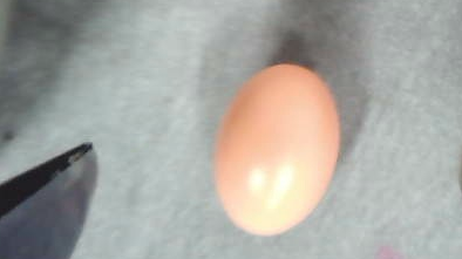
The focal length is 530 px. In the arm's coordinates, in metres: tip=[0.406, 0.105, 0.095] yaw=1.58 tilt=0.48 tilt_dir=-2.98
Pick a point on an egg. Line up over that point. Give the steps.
Egg: pixel (278, 135)
Going straight down, the gripper lands at: (297, 148)
Offset right in the image ≈ -0.006 m
Offset up in the image ≈ 0.004 m
Image right, in the arm's axes = (cos(yaw), sin(yaw)) = (cos(1.58), sin(1.58)) = (-0.009, 1.000)
Image up, in the arm's axes = (-sin(yaw), cos(yaw)) = (-1.000, -0.009)
Move = offset right × image right + offset up × image up = -0.006 × (-0.009, 1.000) + 0.004 × (-1.000, -0.009) = (-0.004, -0.006) m
New position = tip + move = (0.406, 0.105) + (-0.004, -0.006) = (0.402, 0.099) m
Distance to move = √((-0.004)² + (-0.006)²) = 0.007 m
Lined up to begin with (within 0.02 m)? 0.007 < 0.02, so yes
